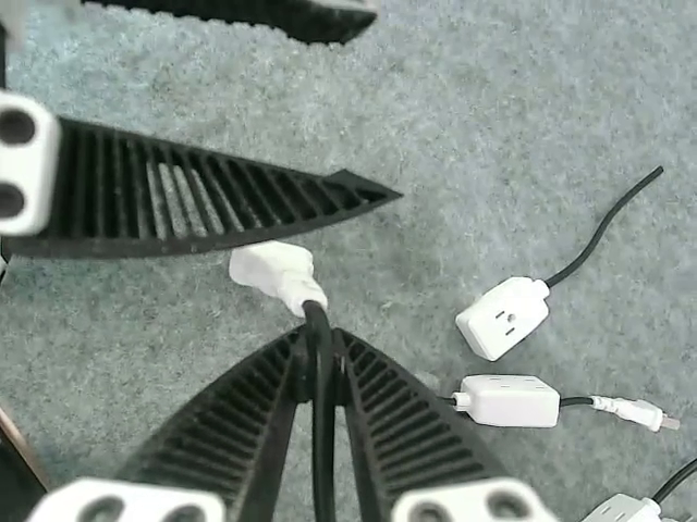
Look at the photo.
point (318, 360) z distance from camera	121 mm
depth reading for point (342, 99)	301 mm
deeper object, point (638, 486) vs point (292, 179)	Point (638, 486)
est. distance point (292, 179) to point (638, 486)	333 mm
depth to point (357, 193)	103 mm
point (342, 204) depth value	103 mm
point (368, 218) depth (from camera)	295 mm
